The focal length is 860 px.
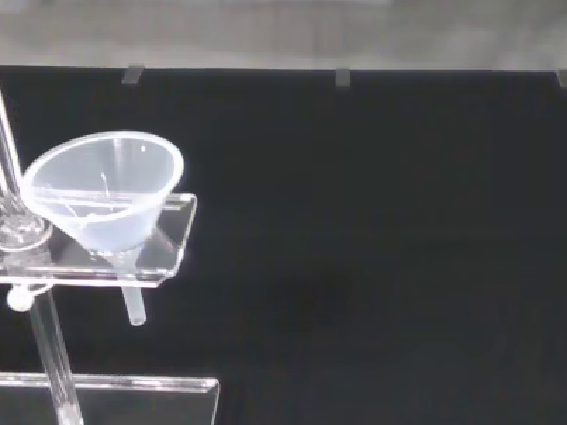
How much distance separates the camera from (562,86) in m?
1.018

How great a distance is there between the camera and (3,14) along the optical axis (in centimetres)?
132.6

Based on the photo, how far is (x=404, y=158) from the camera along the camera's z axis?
90.2 centimetres

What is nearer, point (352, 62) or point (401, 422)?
point (401, 422)

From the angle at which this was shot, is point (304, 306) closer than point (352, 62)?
Yes

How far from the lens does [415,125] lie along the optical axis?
0.954 meters

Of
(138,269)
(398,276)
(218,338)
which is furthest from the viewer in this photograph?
(398,276)

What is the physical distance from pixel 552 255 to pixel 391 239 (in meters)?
0.144

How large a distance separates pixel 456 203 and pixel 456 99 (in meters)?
0.209

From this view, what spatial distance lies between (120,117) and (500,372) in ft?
1.728

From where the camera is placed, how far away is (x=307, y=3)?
50.81 inches

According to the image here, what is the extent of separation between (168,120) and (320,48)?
0.443m

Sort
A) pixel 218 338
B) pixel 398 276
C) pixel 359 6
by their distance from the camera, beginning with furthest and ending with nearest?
pixel 359 6 → pixel 398 276 → pixel 218 338

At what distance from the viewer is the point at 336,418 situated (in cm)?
62.9

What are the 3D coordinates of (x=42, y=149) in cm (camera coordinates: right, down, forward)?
(-25.6, -6.7, 92.7)

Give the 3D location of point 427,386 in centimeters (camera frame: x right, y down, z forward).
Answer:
(10.8, 13.1, 65.1)

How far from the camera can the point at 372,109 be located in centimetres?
98.6

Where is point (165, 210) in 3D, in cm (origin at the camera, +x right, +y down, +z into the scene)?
(-7.2, -0.1, 52.4)

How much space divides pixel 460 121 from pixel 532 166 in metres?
0.111

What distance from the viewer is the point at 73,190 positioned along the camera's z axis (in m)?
0.515

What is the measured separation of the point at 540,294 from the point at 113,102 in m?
0.540

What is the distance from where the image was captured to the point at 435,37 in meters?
1.323

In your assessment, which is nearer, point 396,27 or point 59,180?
point 59,180
